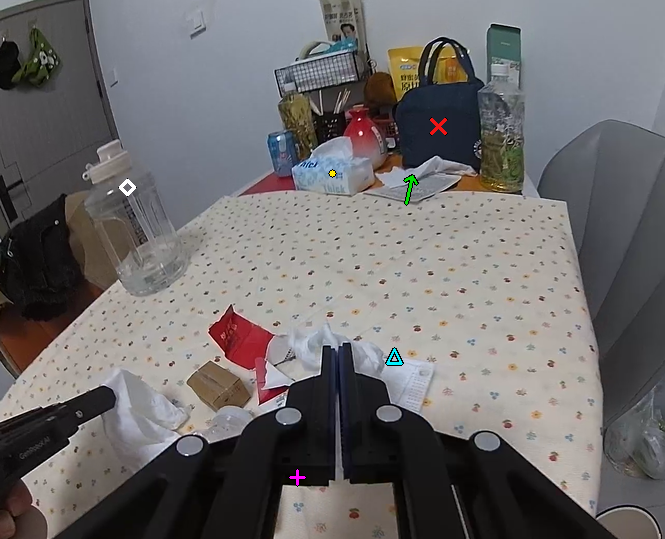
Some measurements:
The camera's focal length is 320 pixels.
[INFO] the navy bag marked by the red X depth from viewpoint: 563 millimetres.
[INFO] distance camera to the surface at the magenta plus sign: 67 millimetres.
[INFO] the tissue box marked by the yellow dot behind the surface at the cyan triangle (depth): 295 millimetres.
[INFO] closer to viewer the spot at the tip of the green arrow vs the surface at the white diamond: The surface at the white diamond.
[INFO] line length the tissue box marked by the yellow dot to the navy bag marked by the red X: 237 millimetres.
